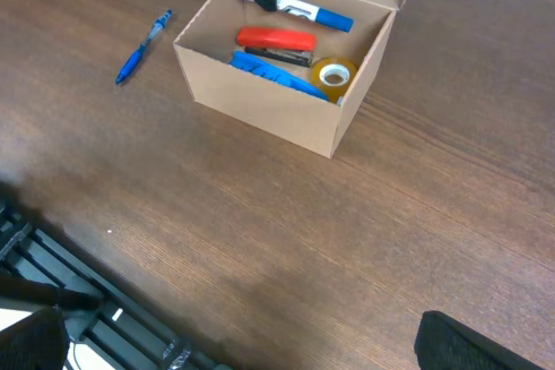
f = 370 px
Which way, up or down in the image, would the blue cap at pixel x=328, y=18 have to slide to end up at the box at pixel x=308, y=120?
down
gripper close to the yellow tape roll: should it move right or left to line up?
right
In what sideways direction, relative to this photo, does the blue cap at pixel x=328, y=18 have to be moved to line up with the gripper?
left
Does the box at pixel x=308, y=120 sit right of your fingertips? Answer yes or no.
yes
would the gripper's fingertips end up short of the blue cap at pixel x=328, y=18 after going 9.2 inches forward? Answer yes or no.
yes
